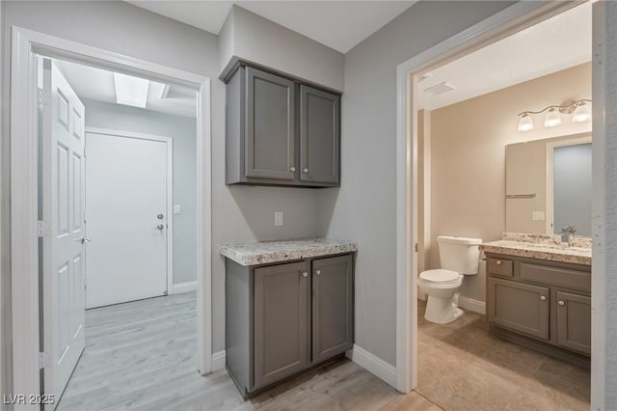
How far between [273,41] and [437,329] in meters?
2.97

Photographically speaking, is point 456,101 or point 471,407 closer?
point 471,407

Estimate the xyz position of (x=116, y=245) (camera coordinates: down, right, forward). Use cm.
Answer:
(50, -241, 323)

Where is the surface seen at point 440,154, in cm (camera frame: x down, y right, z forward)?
(-66, 171, 336)

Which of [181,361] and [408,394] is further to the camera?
[181,361]

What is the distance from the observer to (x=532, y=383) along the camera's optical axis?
1789mm

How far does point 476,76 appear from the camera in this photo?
2.57 m

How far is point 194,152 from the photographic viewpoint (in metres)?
3.76

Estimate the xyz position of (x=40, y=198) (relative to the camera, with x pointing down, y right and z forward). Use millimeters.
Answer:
(-42, -1569, 1514)

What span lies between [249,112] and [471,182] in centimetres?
269

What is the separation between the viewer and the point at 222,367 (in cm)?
196

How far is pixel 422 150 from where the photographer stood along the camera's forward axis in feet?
11.1

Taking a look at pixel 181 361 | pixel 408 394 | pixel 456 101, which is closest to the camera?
pixel 408 394

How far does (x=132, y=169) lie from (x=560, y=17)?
4363 mm

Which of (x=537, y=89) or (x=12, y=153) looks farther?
(x=537, y=89)

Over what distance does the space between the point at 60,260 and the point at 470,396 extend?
2.80 m

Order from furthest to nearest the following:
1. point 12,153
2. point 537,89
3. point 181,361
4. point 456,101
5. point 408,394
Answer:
1. point 456,101
2. point 537,89
3. point 181,361
4. point 408,394
5. point 12,153

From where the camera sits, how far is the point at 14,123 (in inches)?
53.7

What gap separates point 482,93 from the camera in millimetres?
2934

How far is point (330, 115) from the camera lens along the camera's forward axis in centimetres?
217

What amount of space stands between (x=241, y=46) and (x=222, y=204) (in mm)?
1095

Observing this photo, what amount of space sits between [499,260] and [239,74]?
2698mm

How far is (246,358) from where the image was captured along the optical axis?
5.25ft
